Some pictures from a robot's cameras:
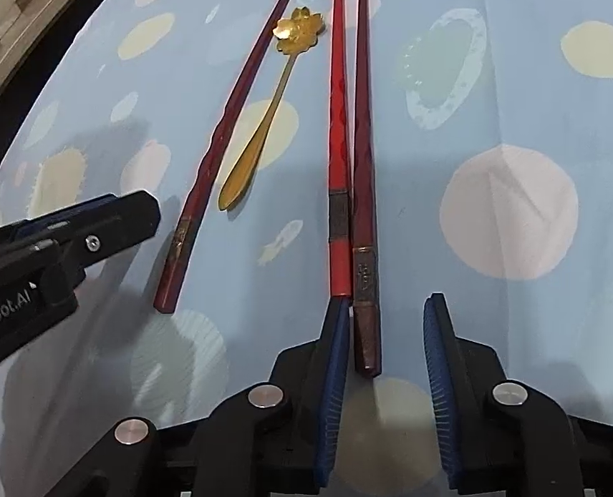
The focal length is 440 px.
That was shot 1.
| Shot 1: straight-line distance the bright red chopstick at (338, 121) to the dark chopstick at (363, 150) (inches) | 0.8 |
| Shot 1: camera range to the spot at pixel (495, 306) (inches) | 4.8 |
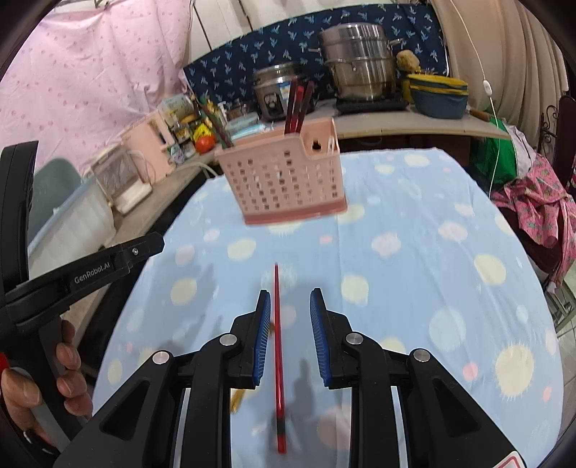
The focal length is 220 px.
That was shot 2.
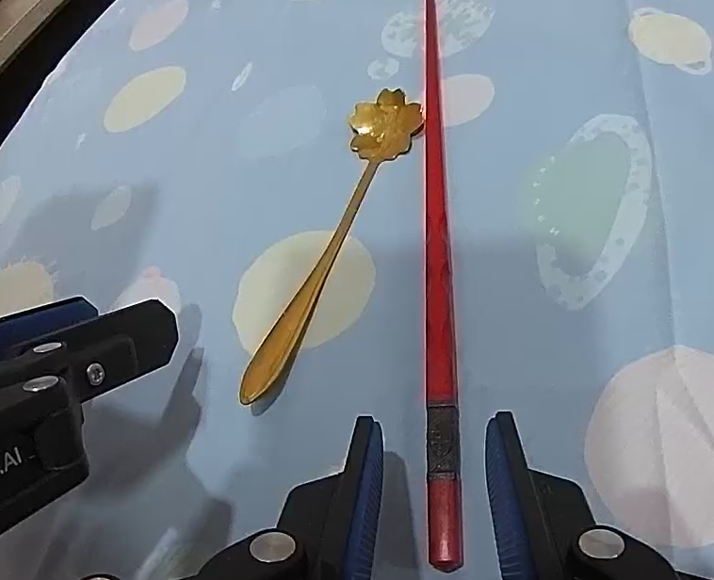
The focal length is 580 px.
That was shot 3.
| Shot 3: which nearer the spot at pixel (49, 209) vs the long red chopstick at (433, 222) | long red chopstick at (433, 222) |
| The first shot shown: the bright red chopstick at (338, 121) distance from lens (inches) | 6.8 |
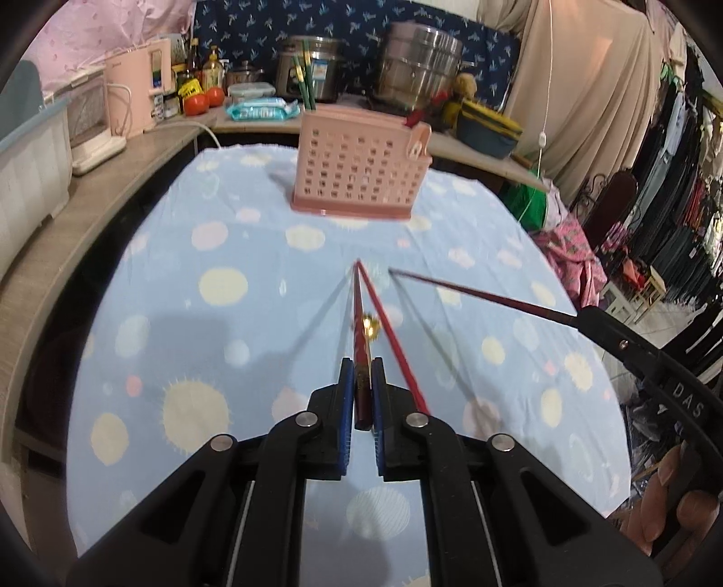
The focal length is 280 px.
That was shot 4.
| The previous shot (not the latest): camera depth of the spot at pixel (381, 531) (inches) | 5.2 |
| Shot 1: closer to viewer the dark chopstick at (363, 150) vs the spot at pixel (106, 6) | dark chopstick at (363, 150) |
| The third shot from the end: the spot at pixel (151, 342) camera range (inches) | 10.4 |
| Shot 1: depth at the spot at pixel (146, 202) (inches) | 6.4 |
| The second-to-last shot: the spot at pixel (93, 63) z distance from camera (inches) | 13.9 |
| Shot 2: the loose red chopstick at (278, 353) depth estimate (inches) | 8.7 |
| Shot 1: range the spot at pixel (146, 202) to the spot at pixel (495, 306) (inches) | 5.0 |
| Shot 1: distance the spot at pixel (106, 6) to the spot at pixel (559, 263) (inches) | 18.6 |
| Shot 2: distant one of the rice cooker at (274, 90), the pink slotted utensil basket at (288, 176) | rice cooker |
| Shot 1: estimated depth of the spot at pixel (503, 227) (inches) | 5.1 |
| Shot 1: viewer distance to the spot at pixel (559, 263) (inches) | 4.6 |
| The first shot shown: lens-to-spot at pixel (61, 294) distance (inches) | 3.9 |
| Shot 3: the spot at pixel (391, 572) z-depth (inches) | 4.9 |
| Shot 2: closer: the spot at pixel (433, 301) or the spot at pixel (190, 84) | spot at pixel (433, 301) |
